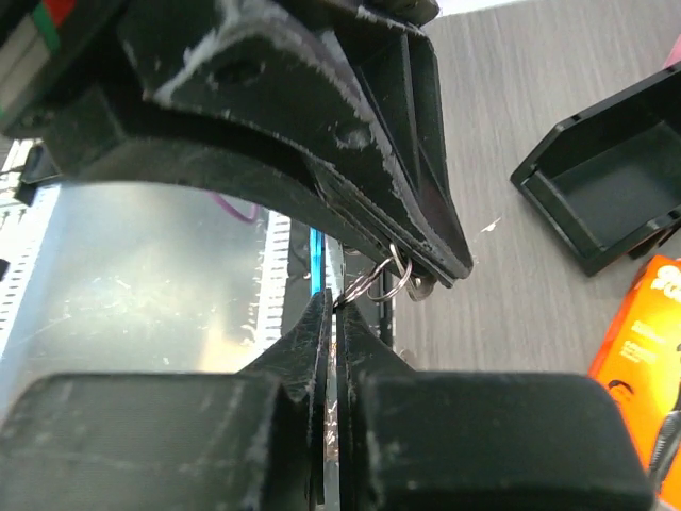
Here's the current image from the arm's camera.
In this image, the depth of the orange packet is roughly 0.318 m.
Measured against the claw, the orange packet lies right.
